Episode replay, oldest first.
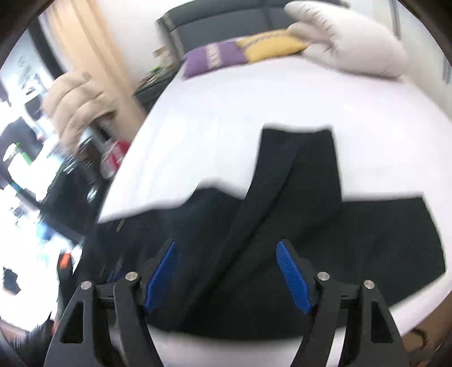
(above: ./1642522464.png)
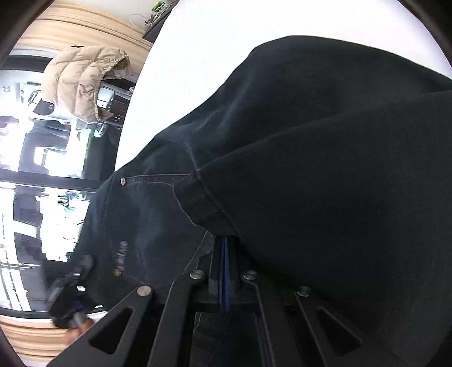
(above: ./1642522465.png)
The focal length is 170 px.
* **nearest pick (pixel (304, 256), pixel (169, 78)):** pixel (304, 256)
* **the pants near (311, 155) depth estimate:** 3.2 in
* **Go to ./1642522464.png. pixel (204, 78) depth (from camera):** 31.1 in
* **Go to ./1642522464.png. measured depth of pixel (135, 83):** 59.3 in
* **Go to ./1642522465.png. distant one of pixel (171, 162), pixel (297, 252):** pixel (171, 162)
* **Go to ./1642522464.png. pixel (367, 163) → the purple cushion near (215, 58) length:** 37.1 in
